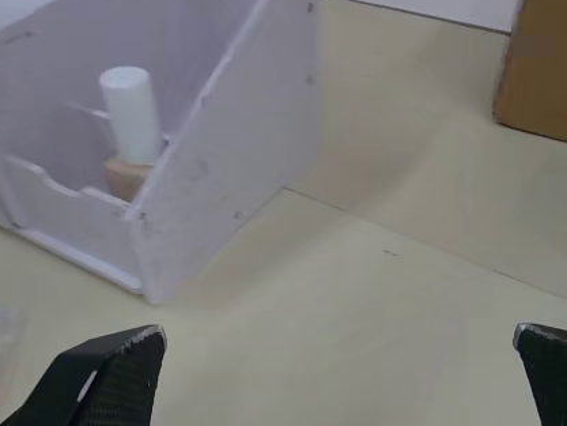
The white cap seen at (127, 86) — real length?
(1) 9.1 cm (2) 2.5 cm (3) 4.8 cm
3

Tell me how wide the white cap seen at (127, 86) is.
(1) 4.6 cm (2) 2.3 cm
2

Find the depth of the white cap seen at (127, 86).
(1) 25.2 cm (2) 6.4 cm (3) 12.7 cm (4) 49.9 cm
1

